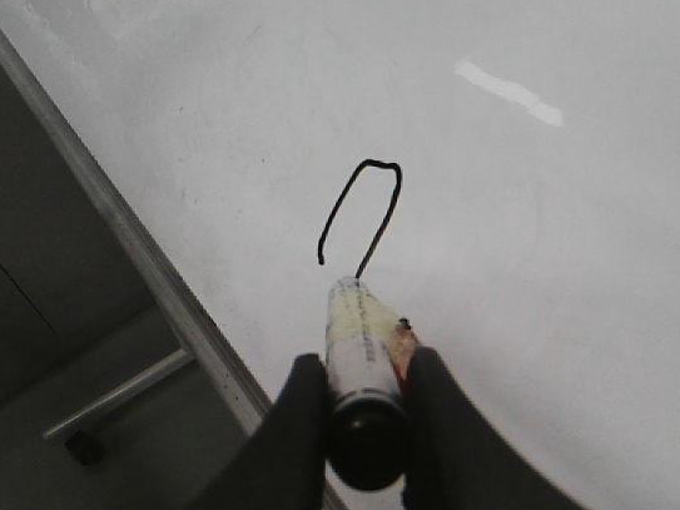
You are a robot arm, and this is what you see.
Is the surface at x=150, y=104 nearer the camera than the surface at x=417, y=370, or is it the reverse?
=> The surface at x=417, y=370
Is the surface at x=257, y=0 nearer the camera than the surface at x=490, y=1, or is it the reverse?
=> The surface at x=490, y=1
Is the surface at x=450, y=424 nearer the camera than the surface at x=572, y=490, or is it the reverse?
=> The surface at x=450, y=424
